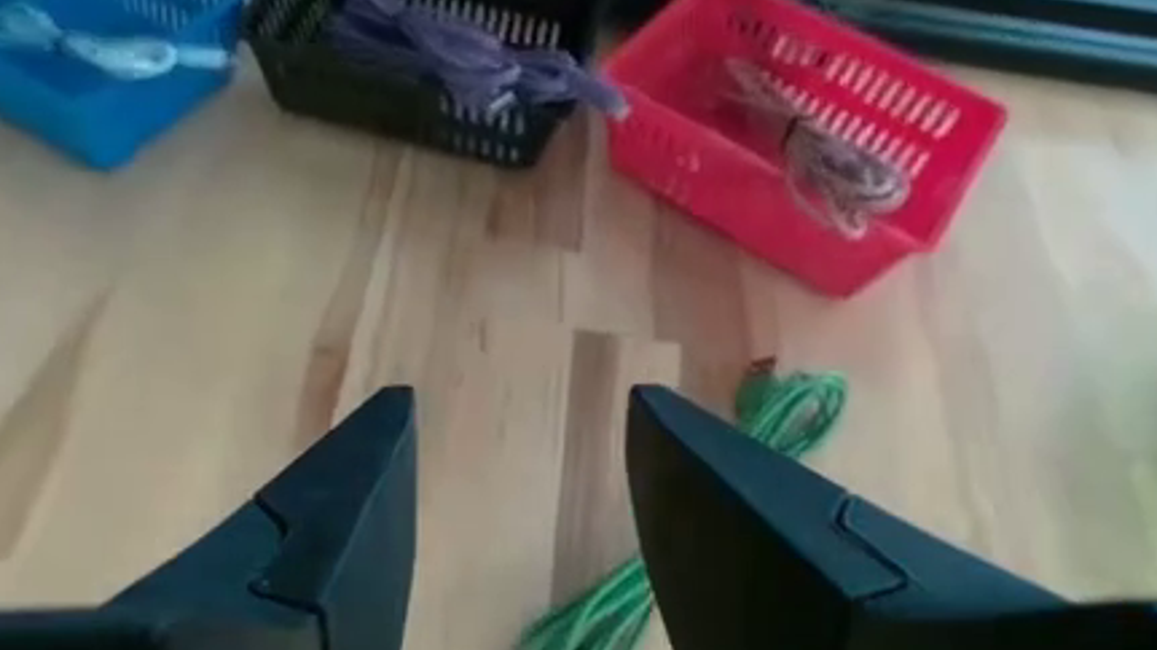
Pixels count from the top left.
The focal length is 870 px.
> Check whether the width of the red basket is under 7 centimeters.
no
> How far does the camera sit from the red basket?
37.1 centimeters
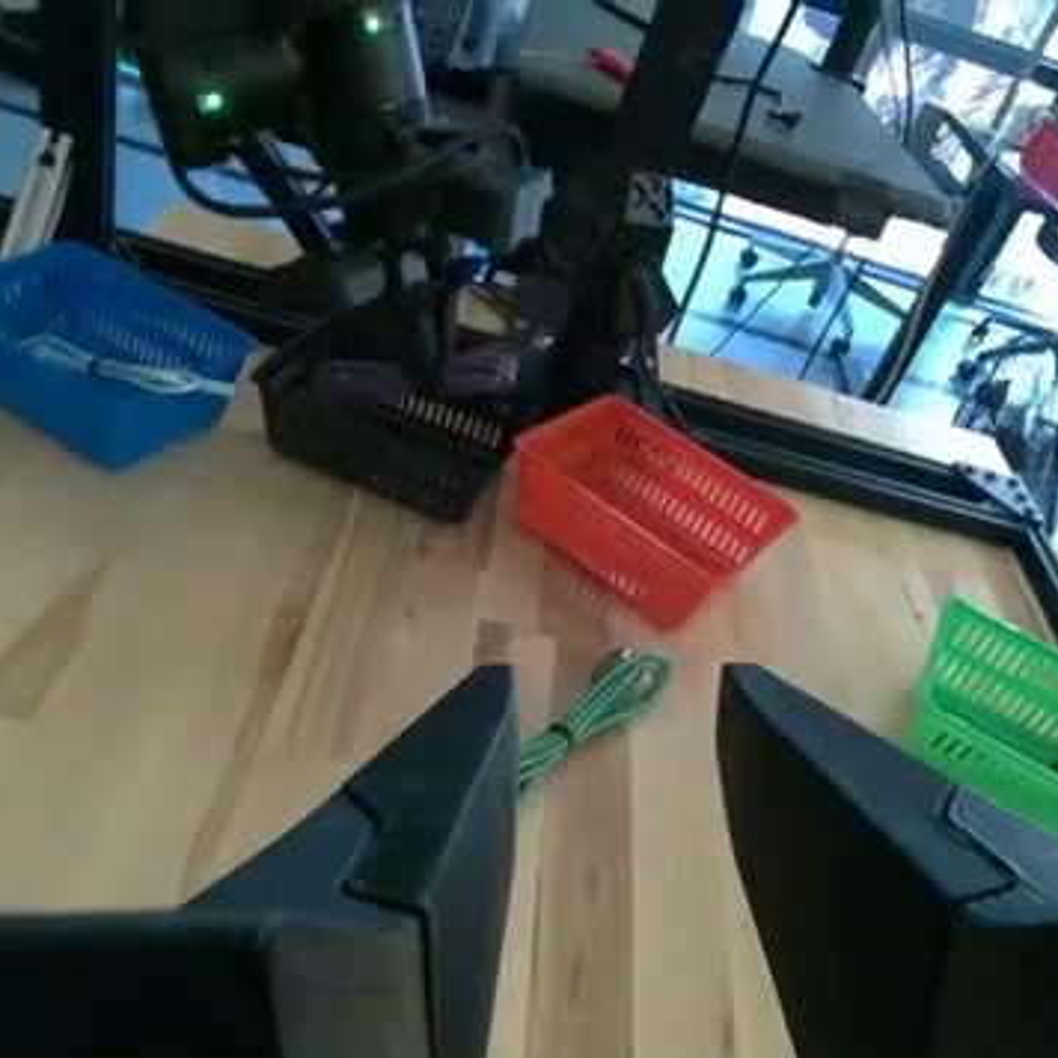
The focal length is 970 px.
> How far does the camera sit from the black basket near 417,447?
56.0 centimeters
